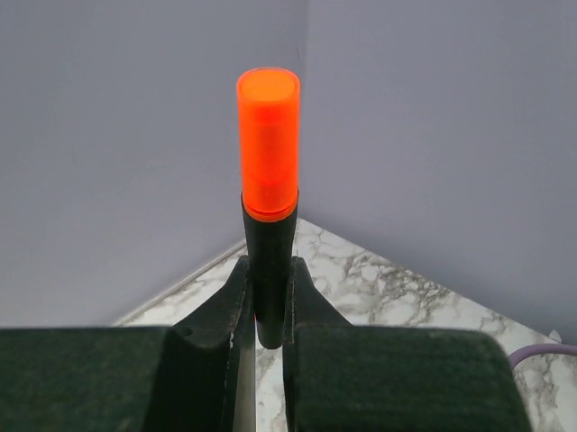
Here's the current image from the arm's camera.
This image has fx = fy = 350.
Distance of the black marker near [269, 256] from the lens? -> Around 4.4 in.
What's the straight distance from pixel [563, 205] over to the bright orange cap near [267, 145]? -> Just about 28.5 in.
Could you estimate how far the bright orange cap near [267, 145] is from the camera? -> Somewhere near 3.3 in.
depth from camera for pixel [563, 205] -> The camera is 24.4 in from pixel [563, 205].
